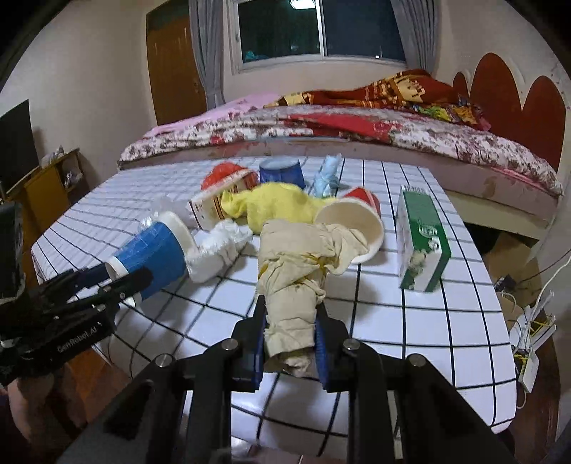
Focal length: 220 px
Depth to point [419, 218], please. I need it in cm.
It's 18.4cm away.
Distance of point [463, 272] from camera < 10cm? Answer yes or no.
no
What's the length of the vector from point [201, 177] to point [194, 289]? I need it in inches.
Roughly 14.3in in a straight line.
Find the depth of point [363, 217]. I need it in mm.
Approximately 197mm.
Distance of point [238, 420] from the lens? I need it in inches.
Somewhere near 4.6in.
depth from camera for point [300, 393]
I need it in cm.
I'd estimate 12.9cm.
